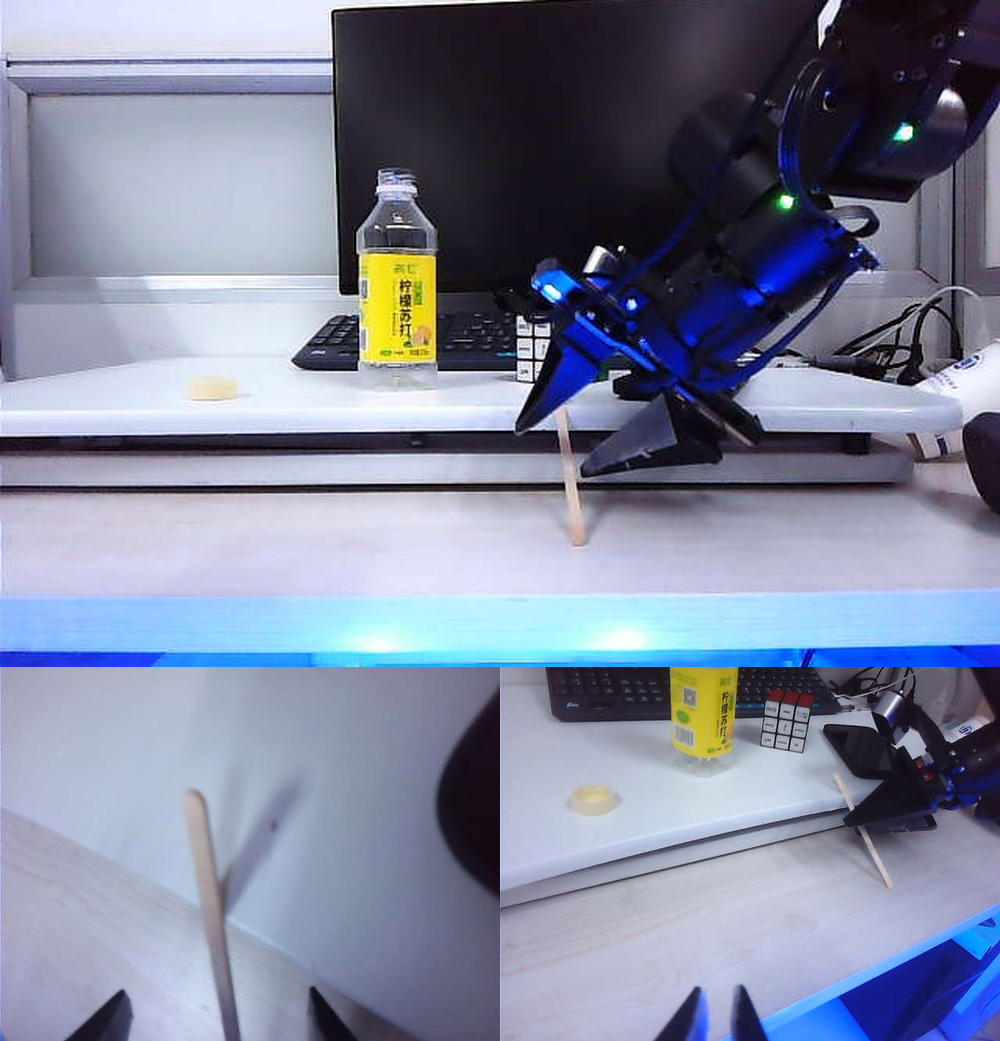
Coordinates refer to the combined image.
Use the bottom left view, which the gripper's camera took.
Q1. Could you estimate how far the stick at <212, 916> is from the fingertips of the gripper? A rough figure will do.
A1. I estimate 0.03 metres.

